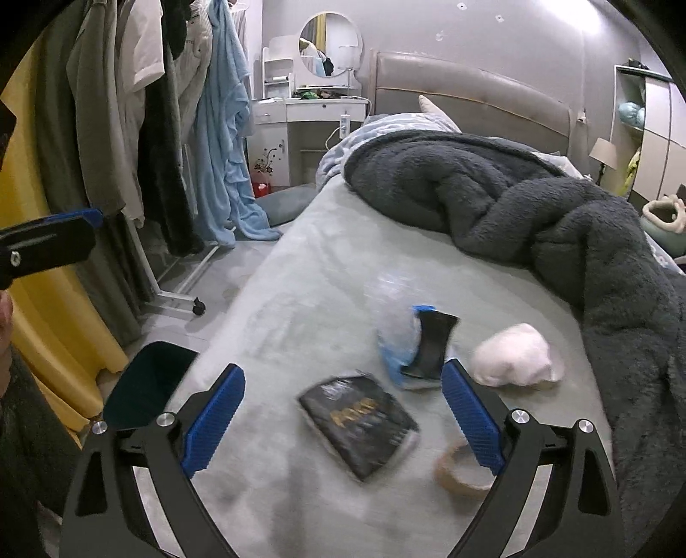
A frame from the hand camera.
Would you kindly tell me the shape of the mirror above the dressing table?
Round
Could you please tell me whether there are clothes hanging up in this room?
Yes, there are.
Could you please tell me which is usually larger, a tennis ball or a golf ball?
A tennis ball
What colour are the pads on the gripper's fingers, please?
Blue
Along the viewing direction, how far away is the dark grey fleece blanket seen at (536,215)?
26.7 cm.
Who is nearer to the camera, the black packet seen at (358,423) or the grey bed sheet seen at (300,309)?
The black packet.
